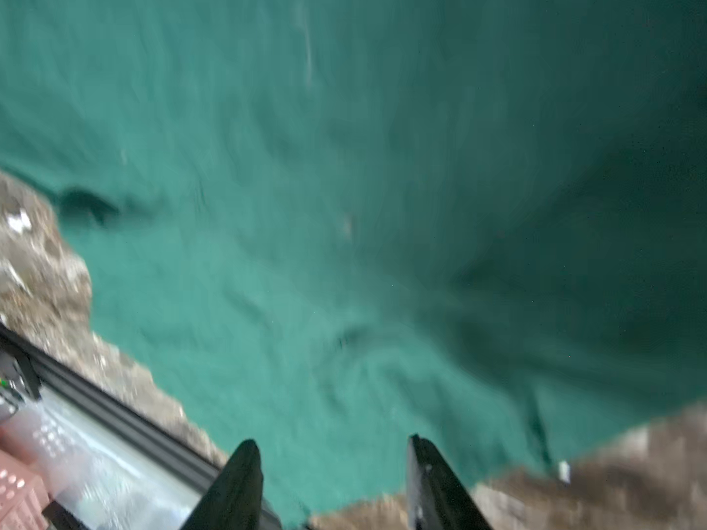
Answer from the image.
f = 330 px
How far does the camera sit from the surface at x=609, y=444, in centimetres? Roughly 11.4 centimetres.
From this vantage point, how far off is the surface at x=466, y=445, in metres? Roughly 0.138 metres.
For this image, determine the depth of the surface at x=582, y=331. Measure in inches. Roughly 3.9 inches.
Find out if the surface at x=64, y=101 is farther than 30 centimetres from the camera No.
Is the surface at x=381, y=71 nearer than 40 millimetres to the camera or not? No.
